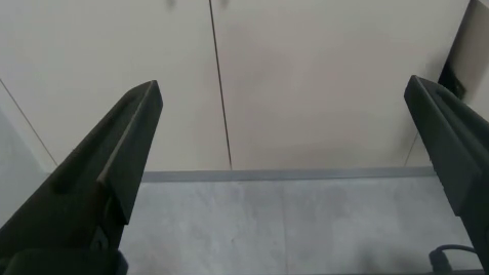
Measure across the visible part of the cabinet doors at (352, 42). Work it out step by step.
True size ≈ 38.8 cm
Edge pixels: (219, 42), (451, 42)
Size in pixels = 451 - 219 = 232 px
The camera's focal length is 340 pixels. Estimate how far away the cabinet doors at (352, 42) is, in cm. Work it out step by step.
Depth = focal length × true size / size in pixels = 340 × 38.8 / 232 = 56.9 cm
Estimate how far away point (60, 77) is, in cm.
58.4
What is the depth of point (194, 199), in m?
0.820
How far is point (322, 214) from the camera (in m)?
0.793
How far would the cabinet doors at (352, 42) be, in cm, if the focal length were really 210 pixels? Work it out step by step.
Depth = focal length × true size / size in pixels = 210 × 38.8 / 232 = 35.1 cm
